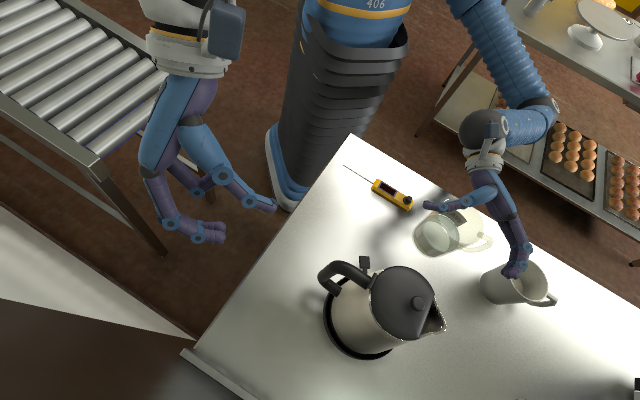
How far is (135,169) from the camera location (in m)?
1.670

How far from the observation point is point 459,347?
705mm

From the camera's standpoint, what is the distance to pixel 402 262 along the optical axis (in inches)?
30.27

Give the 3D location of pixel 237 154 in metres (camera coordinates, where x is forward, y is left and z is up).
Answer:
(1.845, 0.499, 0.275)

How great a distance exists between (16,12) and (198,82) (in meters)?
1.131

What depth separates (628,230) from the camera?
1.944 meters

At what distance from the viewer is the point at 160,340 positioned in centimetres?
59.8

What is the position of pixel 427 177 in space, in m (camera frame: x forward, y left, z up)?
(2.076, -0.731, 0.153)

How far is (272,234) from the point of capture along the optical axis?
5.480 feet

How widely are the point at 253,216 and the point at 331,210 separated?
98.8 centimetres

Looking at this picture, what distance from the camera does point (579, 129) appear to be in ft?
8.769

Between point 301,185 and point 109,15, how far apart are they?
1.910 metres

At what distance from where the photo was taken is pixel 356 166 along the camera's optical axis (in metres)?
0.870

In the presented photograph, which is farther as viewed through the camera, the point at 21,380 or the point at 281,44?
the point at 281,44

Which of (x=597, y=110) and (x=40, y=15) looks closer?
(x=40, y=15)

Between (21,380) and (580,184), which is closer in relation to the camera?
(21,380)

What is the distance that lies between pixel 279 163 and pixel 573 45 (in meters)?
1.530

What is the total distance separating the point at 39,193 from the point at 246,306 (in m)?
1.528

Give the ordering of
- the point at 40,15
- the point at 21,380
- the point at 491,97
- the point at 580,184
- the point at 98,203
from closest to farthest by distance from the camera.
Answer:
1. the point at 21,380
2. the point at 40,15
3. the point at 98,203
4. the point at 580,184
5. the point at 491,97

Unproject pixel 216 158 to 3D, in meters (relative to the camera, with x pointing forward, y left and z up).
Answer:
(0.278, 0.094, 0.038)

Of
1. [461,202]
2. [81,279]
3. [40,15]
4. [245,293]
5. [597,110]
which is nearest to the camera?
[461,202]

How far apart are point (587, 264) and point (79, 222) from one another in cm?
302.6

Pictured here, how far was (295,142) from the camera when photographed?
1369 mm
